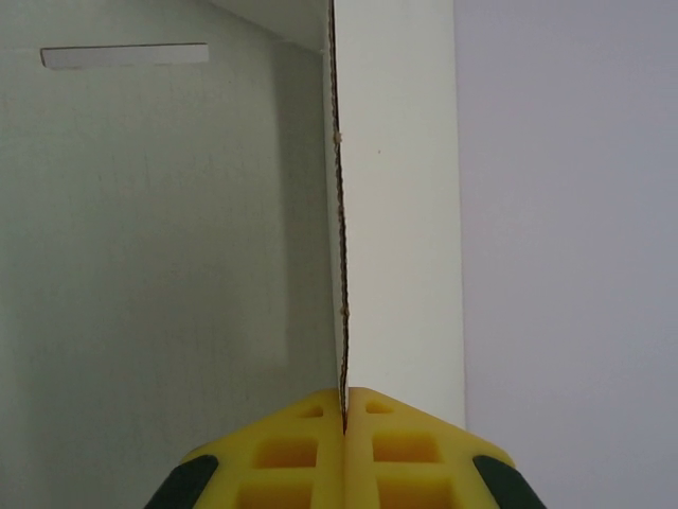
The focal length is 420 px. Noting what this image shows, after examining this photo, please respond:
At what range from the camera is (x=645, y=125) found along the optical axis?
39.4 centimetres

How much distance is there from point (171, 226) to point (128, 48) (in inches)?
2.49

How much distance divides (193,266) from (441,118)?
0.34 m

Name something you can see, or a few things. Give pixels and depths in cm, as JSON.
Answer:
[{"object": "paper box", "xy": [394, 212], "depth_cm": 33.5}]

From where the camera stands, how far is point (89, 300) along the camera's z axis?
13.2 cm

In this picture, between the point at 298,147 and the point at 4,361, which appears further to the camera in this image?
the point at 298,147

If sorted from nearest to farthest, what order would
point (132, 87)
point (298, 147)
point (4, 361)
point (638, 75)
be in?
point (4, 361) < point (132, 87) < point (298, 147) < point (638, 75)

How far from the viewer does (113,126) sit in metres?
0.14

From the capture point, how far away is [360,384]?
29.5cm

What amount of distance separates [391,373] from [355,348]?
0.07 meters

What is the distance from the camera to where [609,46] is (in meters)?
0.40

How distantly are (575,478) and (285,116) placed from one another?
543 mm

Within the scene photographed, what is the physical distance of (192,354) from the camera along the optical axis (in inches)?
6.59

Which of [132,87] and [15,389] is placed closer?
[15,389]

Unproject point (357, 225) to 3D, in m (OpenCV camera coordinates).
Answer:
(0.011, -0.019, 0.283)

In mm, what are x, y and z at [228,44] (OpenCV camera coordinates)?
(-49, -92, 180)

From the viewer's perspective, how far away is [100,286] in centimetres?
13.5

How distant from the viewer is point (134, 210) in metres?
0.14
